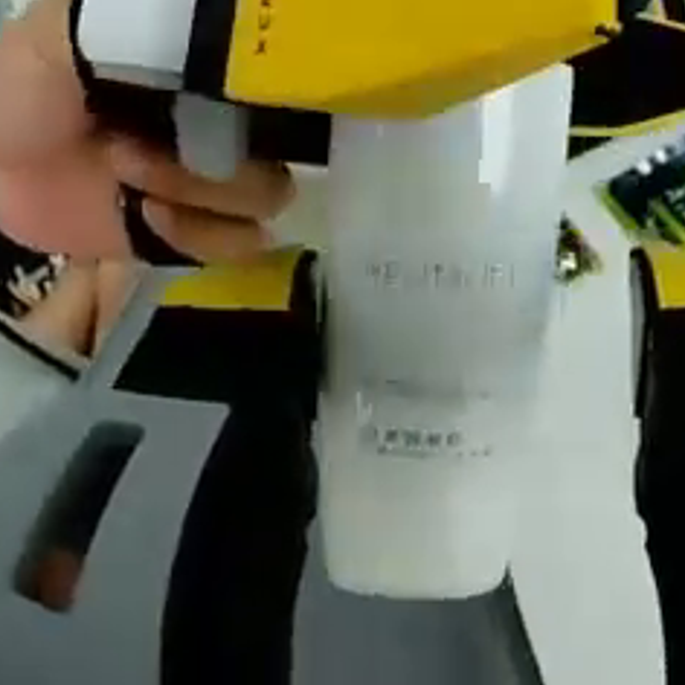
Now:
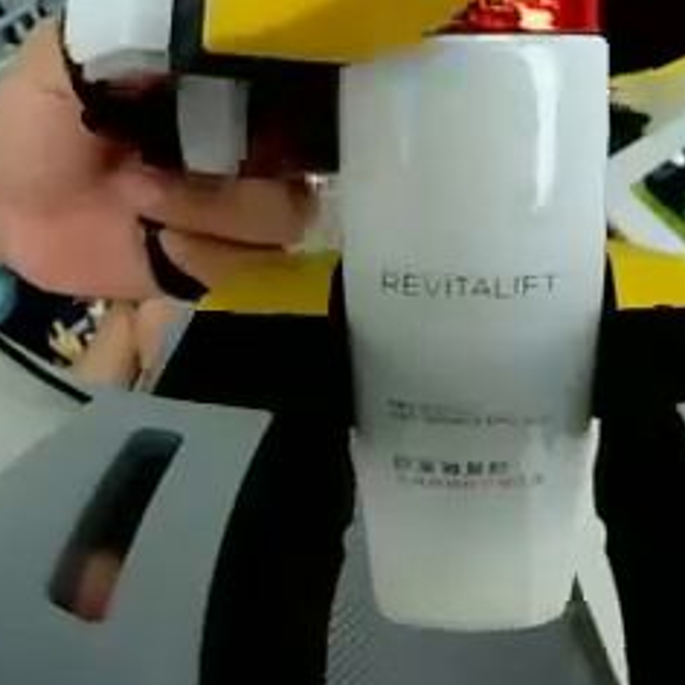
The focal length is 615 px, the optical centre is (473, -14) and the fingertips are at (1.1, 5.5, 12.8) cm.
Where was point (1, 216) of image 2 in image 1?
out of view
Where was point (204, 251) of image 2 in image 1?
[182, 221]
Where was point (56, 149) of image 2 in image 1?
[44, 117]
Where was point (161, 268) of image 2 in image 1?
[138, 234]
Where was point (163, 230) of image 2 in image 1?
[145, 199]
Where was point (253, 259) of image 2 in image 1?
[228, 237]
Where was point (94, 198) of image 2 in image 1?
[77, 164]
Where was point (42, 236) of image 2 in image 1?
[20, 195]
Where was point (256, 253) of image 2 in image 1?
[232, 228]
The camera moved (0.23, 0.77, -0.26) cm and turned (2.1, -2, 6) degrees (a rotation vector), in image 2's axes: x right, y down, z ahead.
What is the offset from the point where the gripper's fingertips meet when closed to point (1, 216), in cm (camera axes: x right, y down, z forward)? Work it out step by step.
Same point in image 1: out of view, so can't triangulate
Estimated depth: about 14.1 cm
Right of the camera: about -14.9 cm
Down from the camera: about 7.3 cm
From the fingertips = (right, down, depth) - fingertips = (-14.9, 7.3, 14.1) - (1.1, 5.5, 12.8) = (-16.0, 1.8, 1.3) cm
Between the fingers? no
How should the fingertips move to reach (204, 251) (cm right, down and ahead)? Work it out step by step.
Same point in image 1: (182, 221)
Lens distortion: too large to triangulate
Estimated depth: about 14.9 cm
Right of the camera: about -7.5 cm
Down from the camera: about 7.4 cm
From the fingertips = (right, down, depth) - fingertips = (-7.5, 7.4, 14.9) - (1.1, 5.5, 12.8) = (-8.6, 1.9, 2.1) cm
Between the fingers? no
